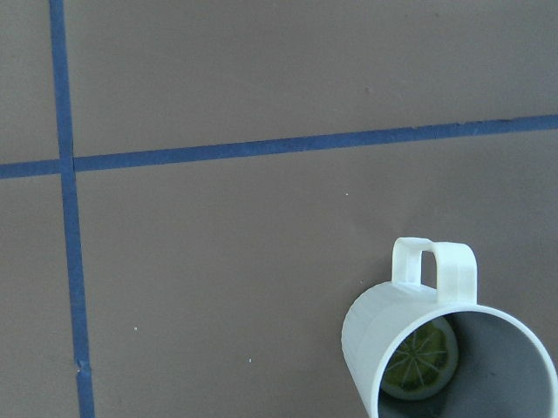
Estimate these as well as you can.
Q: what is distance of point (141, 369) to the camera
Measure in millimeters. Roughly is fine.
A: 270 millimetres
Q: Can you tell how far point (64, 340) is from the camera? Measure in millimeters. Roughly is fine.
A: 270 millimetres
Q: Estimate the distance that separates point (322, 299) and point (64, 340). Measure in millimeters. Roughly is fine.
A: 174 millimetres
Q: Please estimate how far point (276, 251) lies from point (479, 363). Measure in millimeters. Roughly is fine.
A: 140 millimetres
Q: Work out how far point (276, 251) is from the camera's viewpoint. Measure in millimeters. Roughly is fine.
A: 274 millimetres
